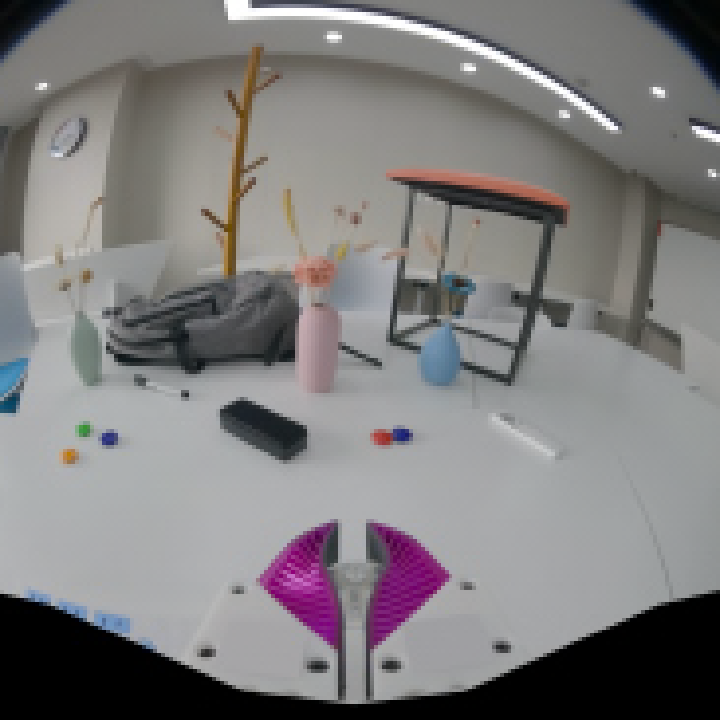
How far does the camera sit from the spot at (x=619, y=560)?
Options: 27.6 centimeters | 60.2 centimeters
27.6 centimeters
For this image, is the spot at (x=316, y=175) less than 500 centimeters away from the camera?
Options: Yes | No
Yes
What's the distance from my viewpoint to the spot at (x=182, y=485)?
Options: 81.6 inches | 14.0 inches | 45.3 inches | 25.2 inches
14.0 inches
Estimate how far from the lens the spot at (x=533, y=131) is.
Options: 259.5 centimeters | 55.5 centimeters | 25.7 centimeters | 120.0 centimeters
259.5 centimeters
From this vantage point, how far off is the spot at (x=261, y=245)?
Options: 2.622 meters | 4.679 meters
2.622 meters
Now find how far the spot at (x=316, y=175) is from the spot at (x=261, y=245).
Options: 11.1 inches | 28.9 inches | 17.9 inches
28.9 inches
